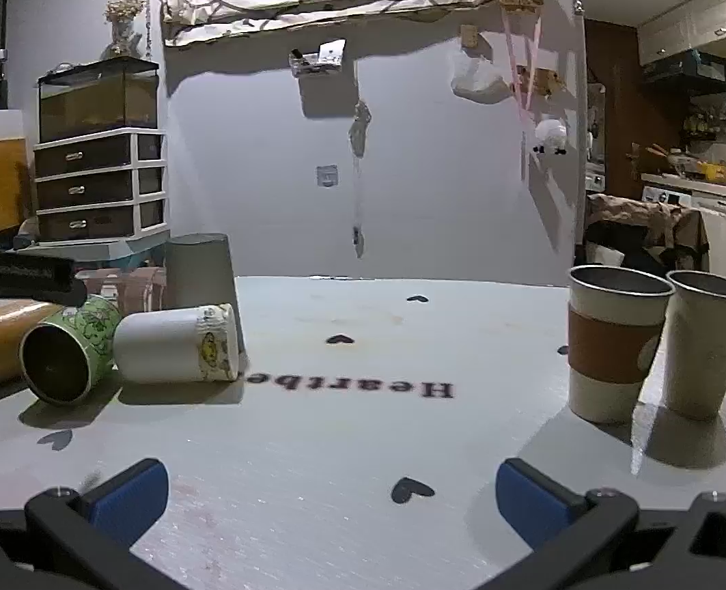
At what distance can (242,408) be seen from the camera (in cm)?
35.3

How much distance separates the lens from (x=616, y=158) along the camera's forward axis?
9.574ft

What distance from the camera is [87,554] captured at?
60 millimetres

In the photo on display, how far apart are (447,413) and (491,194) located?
3.132ft

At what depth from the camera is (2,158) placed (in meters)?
1.21

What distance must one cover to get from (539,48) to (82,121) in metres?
1.14

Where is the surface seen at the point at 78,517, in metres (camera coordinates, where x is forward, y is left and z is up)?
(0.072, 0.049, -0.038)

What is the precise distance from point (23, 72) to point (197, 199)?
0.78m

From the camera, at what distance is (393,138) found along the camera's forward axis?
1.21m

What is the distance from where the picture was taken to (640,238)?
4.035ft

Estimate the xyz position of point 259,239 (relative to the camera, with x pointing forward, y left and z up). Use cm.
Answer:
(131.2, 26.9, 14.8)

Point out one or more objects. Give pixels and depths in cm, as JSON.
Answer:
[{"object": "grey cup", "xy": [707, 352], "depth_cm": 30.2}, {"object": "sleeved paper cup", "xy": [615, 352], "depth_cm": 30.2}]

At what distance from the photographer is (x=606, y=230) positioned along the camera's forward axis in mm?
1246

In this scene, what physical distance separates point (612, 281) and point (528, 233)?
35.78 inches

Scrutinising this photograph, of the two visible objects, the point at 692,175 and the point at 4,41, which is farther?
the point at 692,175

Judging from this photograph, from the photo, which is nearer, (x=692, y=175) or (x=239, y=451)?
(x=239, y=451)

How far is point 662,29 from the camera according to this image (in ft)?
7.62

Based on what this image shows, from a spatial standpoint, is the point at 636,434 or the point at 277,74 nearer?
the point at 636,434
